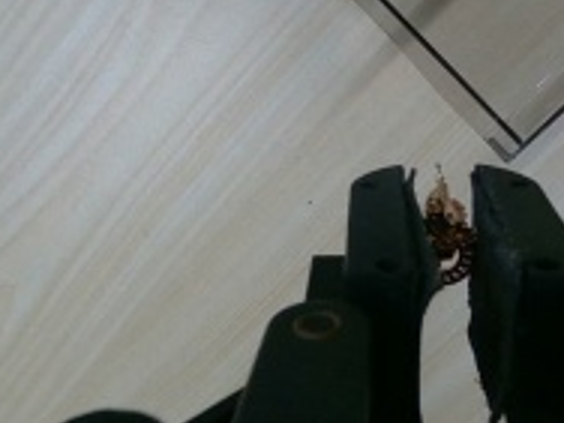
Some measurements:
What depth would a depth sensor at the camera report for the tiny brown trinket near (445, 229)? Give it in centimeters. Digits only.
10.8
What depth would a depth sensor at the camera report for the surface at (394, 349)? Give it in centimeters. Digits only.
7.9
What depth would a depth sensor at the camera report for the surface at (262, 175)? Give it in centimeters. Digits only.
27.6
What depth would a depth sensor at the camera report for the surface at (94, 94)? Give it in centimeters. Digits only.
27.9
What depth would a depth sensor at the camera report for the surface at (289, 1)? Give it in centimeters. Digits only.
25.5
What depth would a depth sensor at the camera report for the surface at (271, 64)? Give it in centimeters. Digits only.
26.3
How far would I have to move to get from the surface at (271, 64) to the tiny brown trinket near (445, 229) in a straight line? Give it in centimeters. Digits only.
17.0
What's the depth of the surface at (37, 340) in this frame? Give it in centimeters. Digits only.
31.5
